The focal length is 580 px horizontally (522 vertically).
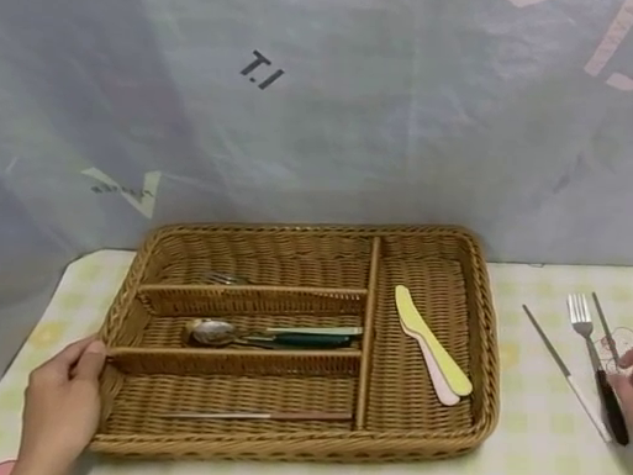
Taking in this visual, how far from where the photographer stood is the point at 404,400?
59.8 cm

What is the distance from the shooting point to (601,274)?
673 mm

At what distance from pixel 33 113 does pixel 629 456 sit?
26.71 inches

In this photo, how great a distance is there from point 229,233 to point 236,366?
0.19m

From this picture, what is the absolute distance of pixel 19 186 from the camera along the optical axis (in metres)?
0.67

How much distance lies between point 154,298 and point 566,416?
18.43 inches

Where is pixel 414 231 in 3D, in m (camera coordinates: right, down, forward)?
(0.118, -0.009, 0.697)

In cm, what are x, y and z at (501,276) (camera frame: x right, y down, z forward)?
(23.1, 5.5, 70.4)

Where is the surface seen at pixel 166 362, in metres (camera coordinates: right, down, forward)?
(-0.150, 0.143, 0.645)

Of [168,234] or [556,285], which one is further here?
[168,234]

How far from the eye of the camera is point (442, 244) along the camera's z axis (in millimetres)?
704

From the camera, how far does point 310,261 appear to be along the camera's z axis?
0.74 metres

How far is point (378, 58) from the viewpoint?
0.46 metres

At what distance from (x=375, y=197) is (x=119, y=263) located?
1.196ft

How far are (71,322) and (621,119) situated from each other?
0.64m

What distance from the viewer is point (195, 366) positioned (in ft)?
2.13

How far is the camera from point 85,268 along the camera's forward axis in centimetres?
79.5

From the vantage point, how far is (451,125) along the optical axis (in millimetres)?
506

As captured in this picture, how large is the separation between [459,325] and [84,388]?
0.37 m
